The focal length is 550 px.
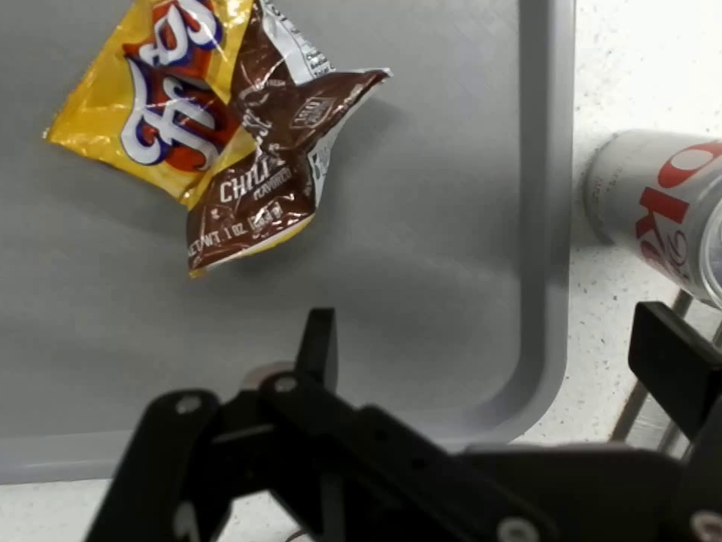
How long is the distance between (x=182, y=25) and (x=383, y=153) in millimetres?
101

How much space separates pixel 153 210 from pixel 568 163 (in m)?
0.200

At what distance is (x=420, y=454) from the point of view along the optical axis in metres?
0.085

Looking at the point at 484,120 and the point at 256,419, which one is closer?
the point at 256,419

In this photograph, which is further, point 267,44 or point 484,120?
point 484,120

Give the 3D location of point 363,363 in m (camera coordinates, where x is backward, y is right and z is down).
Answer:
(-0.299, 0.002, 0.051)

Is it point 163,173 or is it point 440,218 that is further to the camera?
point 440,218

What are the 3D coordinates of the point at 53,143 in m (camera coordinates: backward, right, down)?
(-0.243, -0.133, -0.055)

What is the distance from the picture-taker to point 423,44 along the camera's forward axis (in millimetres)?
245

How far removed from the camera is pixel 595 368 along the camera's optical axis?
297 millimetres

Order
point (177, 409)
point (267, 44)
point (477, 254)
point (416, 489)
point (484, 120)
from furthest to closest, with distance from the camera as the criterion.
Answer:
point (477, 254)
point (484, 120)
point (267, 44)
point (177, 409)
point (416, 489)

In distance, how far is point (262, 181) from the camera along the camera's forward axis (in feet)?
0.746

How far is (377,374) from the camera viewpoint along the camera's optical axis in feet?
0.988

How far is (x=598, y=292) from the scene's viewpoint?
283mm

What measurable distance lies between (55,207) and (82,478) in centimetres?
15.2

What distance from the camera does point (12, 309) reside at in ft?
0.972

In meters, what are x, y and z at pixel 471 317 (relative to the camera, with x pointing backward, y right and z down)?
(-0.288, 0.058, 0.024)

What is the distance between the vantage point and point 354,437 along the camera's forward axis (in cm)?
9.1

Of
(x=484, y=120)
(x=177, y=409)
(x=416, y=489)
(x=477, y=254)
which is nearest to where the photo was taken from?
(x=416, y=489)

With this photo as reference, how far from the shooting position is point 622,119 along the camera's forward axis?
0.255 metres

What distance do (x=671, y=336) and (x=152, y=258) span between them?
23.8 cm

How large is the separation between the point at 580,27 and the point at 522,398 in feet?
0.609

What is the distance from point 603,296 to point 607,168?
2.94 inches
